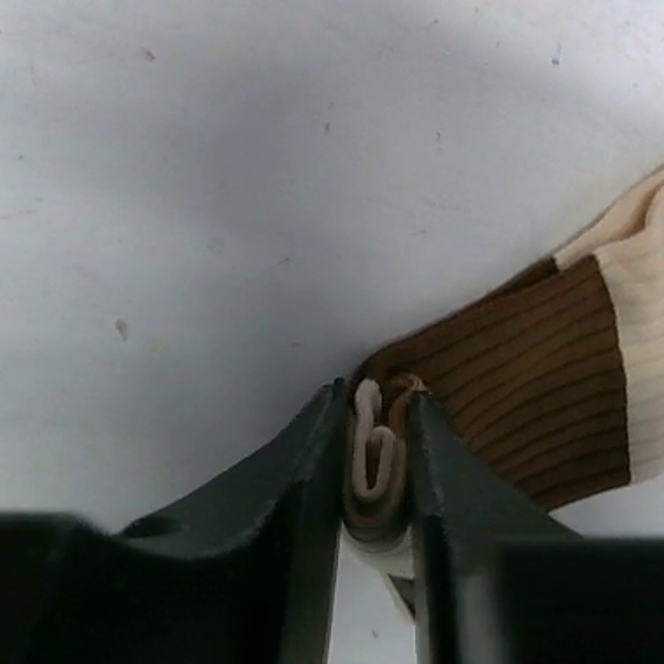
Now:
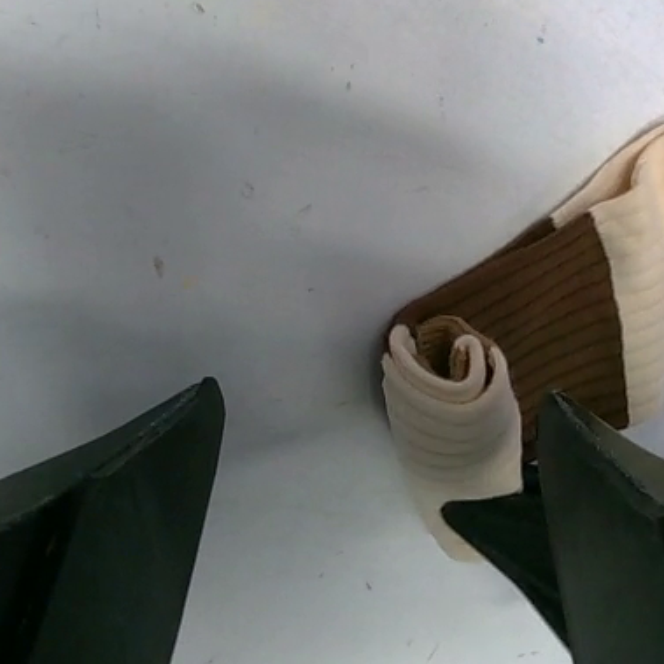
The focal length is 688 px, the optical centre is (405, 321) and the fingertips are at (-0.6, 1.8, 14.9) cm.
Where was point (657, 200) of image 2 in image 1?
out of view
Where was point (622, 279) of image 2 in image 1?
[629, 328]
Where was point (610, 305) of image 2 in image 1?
[614, 356]
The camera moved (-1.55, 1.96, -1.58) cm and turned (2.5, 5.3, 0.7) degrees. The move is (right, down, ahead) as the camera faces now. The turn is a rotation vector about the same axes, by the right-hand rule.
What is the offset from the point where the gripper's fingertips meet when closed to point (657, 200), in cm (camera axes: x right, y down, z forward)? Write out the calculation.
Same point in image 1: out of view, so can't triangulate
Estimated depth ≈ 20.4 cm
Right of the camera = (x − centre x) × depth / focal length = (657 − 405) × 20.4 / 688 = 7.5 cm
Down from the camera = (y − centre y) × depth / focal length = (200 − 321) × 20.4 / 688 = -3.6 cm
Offset = (right, down, depth) − fingertips = (7.5, -3.6, 20.4) − (-0.6, 1.8, 14.9) = (8.1, -5.4, 5.5) cm
Between the fingers? no
